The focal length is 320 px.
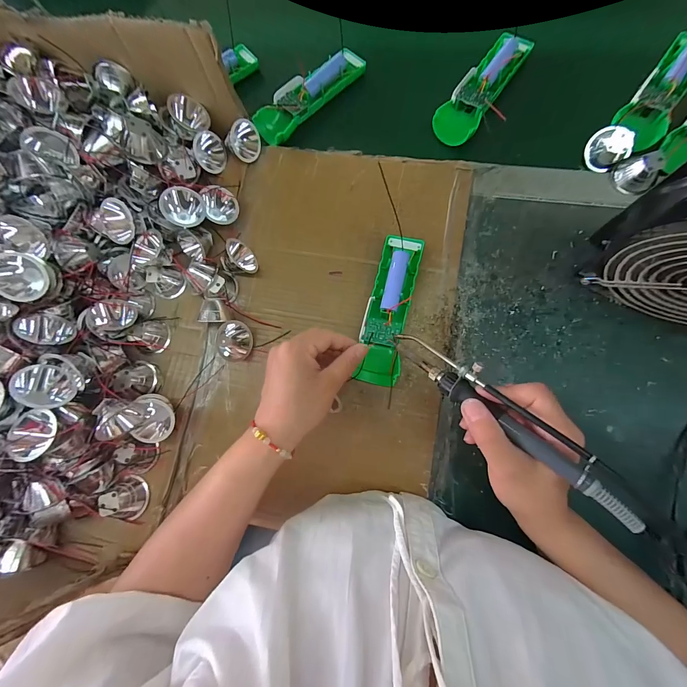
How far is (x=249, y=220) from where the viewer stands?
1.240 feet

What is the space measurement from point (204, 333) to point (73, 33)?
0.301 metres

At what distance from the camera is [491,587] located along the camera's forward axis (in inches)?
7.57

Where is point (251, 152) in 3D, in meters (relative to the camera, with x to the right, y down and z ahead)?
(-0.109, -0.227, 0.376)

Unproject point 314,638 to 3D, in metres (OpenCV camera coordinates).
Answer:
(-0.016, 0.161, 0.172)

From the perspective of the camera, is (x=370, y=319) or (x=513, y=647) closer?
(x=513, y=647)

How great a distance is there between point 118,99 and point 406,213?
0.330 metres

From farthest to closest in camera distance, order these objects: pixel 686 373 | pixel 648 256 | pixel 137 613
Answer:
pixel 686 373
pixel 648 256
pixel 137 613

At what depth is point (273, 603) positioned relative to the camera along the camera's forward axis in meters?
0.181

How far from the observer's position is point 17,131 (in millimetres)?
289

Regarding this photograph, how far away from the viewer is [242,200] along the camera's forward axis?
1.246 feet

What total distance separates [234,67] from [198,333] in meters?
0.341

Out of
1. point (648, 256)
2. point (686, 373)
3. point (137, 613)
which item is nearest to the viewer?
point (137, 613)

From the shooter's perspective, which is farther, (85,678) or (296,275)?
(296,275)

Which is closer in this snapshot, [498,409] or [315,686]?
[315,686]

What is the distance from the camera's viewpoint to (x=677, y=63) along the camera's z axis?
31.3cm

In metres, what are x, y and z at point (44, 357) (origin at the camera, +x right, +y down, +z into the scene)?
(-0.266, 0.013, 0.282)

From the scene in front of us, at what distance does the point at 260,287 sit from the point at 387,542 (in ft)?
0.931

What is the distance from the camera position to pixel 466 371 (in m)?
0.250

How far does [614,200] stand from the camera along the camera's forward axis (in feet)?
1.091

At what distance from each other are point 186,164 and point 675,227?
43.8 centimetres

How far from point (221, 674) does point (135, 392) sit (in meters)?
0.259

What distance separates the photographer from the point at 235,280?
0.373m
